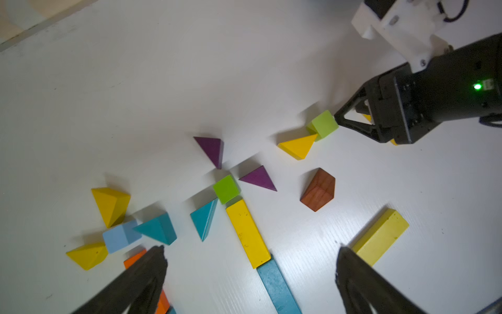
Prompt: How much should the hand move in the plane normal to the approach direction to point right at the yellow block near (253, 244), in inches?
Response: To line the gripper up with the yellow block near (253, 244) in its own frame, it should move 0.2 in right and 5.2 in down.

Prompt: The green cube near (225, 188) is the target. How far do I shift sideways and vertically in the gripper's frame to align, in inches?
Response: To line the gripper up with the green cube near (225, 188) in its own frame, it should move 1.4 in left and 2.3 in down.

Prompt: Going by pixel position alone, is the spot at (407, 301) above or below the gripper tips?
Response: In the photo, the spot at (407, 301) is below the gripper tips.

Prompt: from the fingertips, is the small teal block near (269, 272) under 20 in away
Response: yep

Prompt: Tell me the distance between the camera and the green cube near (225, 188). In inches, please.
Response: The z-distance from the camera to the green cube near (225, 188) is 9.6 in.

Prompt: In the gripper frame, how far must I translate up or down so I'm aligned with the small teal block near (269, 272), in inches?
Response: For the arm to point straight at the small teal block near (269, 272), its up/down shift in the end effector's frame is 6.4 in down.

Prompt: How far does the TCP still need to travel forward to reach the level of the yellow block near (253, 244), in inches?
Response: For the fingertips to be even with the yellow block near (253, 244), the arm must advance 4.3 in.

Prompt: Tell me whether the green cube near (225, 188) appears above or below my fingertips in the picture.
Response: In the picture, the green cube near (225, 188) is above the fingertips.

